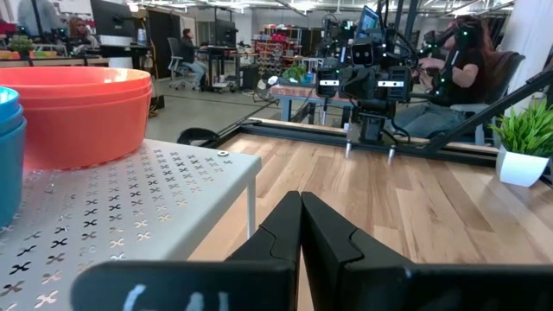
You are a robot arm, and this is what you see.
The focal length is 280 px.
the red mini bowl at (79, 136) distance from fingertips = 17 centimeters
